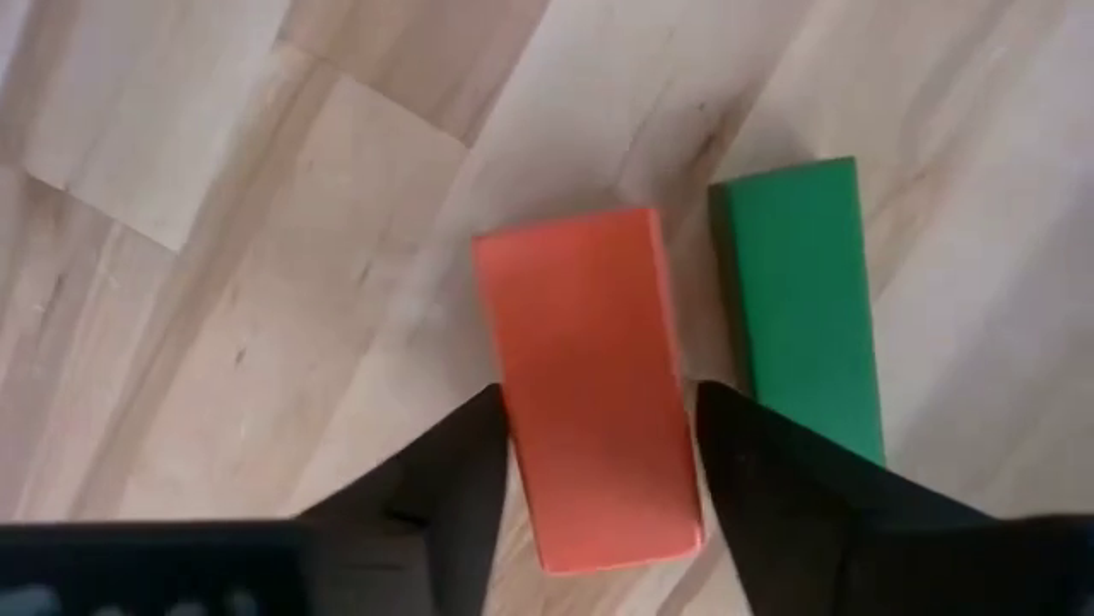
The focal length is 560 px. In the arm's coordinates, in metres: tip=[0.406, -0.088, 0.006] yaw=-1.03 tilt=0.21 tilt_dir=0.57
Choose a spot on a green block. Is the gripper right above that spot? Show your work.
Green block: pixel (795, 298)
Going straight down, the gripper lands at: (608, 404)
Gap right in the picture ≈ 0.034 m
Gap up in the picture ≈ 0.022 m
Picture right, in the arm's axes = (cos(yaw), sin(yaw)) = (cos(-1.03), sin(-1.03)) = (0.515, -0.857)
Picture up, in the arm's axes = (-sin(yaw), cos(yaw)) = (0.857, 0.515)
Move = gap right * picture right + gap up * picture up = 0.034 * (0.515, -0.857) + 0.022 * (0.857, 0.515) = (0.036, -0.018) m
New position = tip + move = (0.406, -0.088) + (0.036, -0.018) = (0.442, -0.106) m
Length of the move = sqrt(0.036^2 + (-0.018)^2) = 0.040 m
Lined up (within 0.02 m)? 0.040 >= 0.02, so no
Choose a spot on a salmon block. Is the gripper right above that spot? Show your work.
Salmon block: pixel (590, 402)
Going straight down, the gripper lands at: (608, 404)
Gap right in the picture ≈ -0.004 m
Gap up in the picture ≈ 0.006 m
Picture right, in the arm's axes = (cos(yaw), sin(yaw)) = (cos(-1.03), sin(-1.03)) = (0.515, -0.857)
Picture up, in the arm's axes = (-sin(yaw), cos(yaw)) = (0.857, 0.515)
Move = gap right * picture right + gap up * picture up = -0.004 * (0.515, -0.857) + 0.006 * (0.857, 0.515) = (0.003, 0.007) m
New position = tip + move = (0.406, -0.088) + (0.003, 0.007) = (0.409, -0.081) m
Length of the move = sqrt(0.003^2 + 0.007^2) = 0.008 m
Lined up (within 0.02 m)? 0.008 < 0.02, so yes
